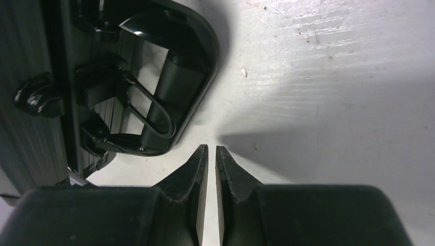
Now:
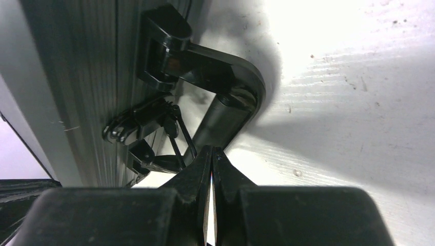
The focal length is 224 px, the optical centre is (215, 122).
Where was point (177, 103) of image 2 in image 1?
[135, 75]
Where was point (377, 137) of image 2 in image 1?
[331, 96]
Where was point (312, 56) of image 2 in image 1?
[265, 8]
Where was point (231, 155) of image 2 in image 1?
[191, 132]
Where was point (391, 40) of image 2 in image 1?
out of view
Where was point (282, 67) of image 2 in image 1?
[237, 23]
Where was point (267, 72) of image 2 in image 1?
[222, 31]
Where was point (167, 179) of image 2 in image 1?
[131, 167]
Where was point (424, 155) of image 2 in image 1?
[376, 112]
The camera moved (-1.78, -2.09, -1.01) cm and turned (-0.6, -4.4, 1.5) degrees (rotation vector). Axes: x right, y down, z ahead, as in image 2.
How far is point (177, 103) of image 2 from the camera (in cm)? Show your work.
Match in image 1: (135, 75)
Lens distortion: small
Corrected for the turn = (135, 75) rotated by (0.6, 4.4, -1.5) degrees = (153, 76)
Shift in y = 76 − 103 = -27 px
Pixels from centre = 76 − 122 = -46 px
Depth = (focal length × move down − pixels from centre × move ahead) / shift = (224 × (-2.09) − (-46) × (-1.01)) / (-27) = (-468.16 − 46.46) / (-27) = -514.62 / (-27) = 19.1 cm
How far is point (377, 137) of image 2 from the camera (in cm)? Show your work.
Match in image 1: (331, 96)
Lens distortion: small
Corrected for the turn = (331, 96) rotated by (0.6, 4.4, -1.5) degrees = (353, 89)
Shift in y = 89 − 137 = -48 px
Pixels from centre = 89 − 122 = -33 px
Depth = (focal length × move down − pixels from centre × move ahead) / shift = (224 × (-2.09) − (-33) × (-1.01)) / (-48) = (-468.16 − 33.33) / (-48) = -501.49 / (-48) = 10.4 cm
